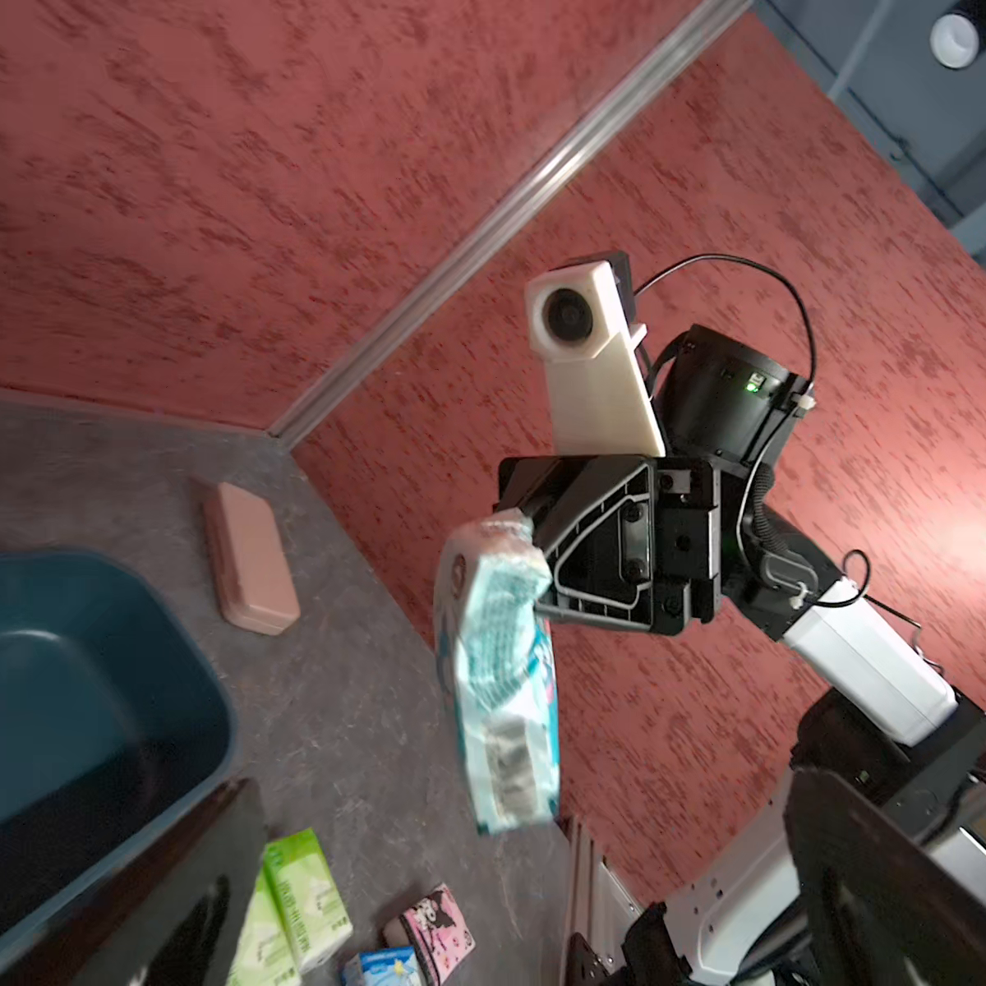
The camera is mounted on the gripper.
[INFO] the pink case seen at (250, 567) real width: 6.8 centimeters
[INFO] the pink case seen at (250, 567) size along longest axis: 16.3 centimeters
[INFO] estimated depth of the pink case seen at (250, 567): 54.1 centimeters
